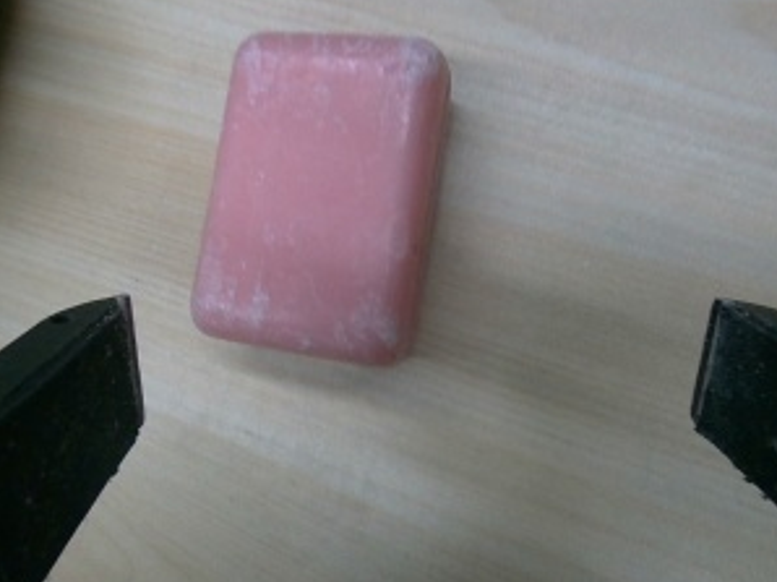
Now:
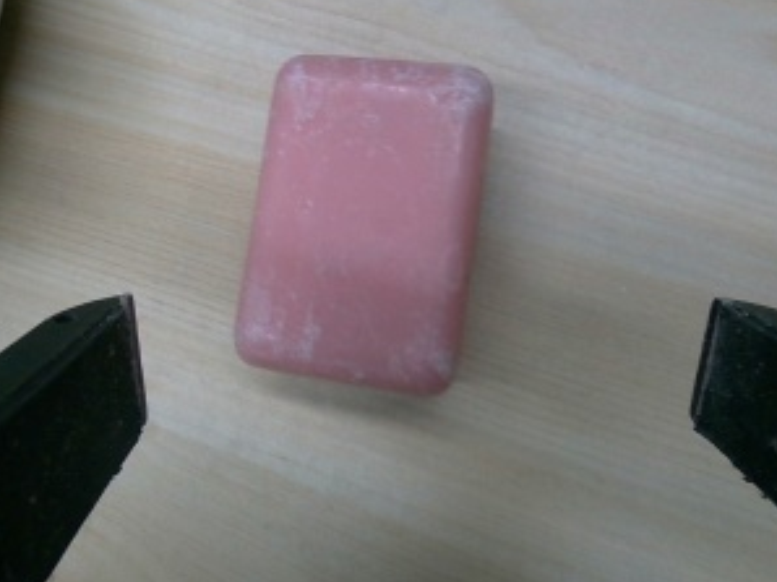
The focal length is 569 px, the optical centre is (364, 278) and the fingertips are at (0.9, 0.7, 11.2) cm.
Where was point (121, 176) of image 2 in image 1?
[102, 159]
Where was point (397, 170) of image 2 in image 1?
[345, 141]
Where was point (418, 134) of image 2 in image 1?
[365, 105]
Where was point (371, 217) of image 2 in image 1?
[319, 188]
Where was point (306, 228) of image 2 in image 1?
[257, 199]
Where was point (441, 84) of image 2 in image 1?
[389, 56]
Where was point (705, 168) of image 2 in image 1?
[672, 139]
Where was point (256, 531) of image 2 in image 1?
[221, 503]
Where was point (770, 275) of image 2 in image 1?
[739, 248]
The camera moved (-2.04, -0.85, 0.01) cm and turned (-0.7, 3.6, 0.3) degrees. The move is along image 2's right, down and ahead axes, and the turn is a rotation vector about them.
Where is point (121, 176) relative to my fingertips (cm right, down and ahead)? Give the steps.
Match in image 1: (102, 159)
Lens distortion: small
Without the rotation = (102, 159) rotated by (0.7, -3.6, -0.3) degrees = (56, 149)
Parallax in x = 56 - 121 = -65 px
Pixels from centre = 56 - 364 = -308 px
Depth = (focal length · move right - pixels from centre · move ahead) / parallax = (569 · (-2.04) - (-308) · 0.01) / (-65) = (-1160.76 - (-3.08)) / (-65) = -1157.68 / (-65) = 17.8 cm
Right of the camera = (x - centre x) · depth / focal length = (121 - 364) · 17.8 / 569 = -7.6 cm
Down from the camera = (y - centre y) · depth / focal length = (176 - 278) · 17.8 / 569 = -3.2 cm
Offset = (right, down, depth) - fingertips = (-7.6, -3.2, 17.8) - (0.9, 0.7, 11.2) = (-8.5, -3.9, 6.6) cm
Would the fingertips close on that exact spot? no
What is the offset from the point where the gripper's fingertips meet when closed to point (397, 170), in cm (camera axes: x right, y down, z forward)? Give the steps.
Match in image 1: (345, 141)
Lens distortion: small
Without the rotation = (345, 141) rotated by (0.7, -3.6, -0.3) degrees = (308, 133)
Parallax in x = 308 - 397 = -89 px
Pixels from centre = 308 - 364 = -56 px
Depth = (focal length · move right - pixels from centre · move ahead) / parallax = (569 · (-2.04) - (-56) · 0.01) / (-89) = (-1160.76 - (-0.56)) / (-89) = -1160.2 / (-89) = 13.0 cm
Right of the camera = (x - centre x) · depth / focal length = (397 - 364) · 13.0 / 569 = 0.8 cm
Down from the camera = (y - centre y) · depth / focal length = (170 - 278) · 13.0 / 569 = -2.5 cm
Offset = (right, down, depth) - fingertips = (0.8, -2.5, 13.0) - (0.9, 0.7, 11.2) = (-0.1, -3.2, 1.8) cm
Would the fingertips close on that exact spot? no
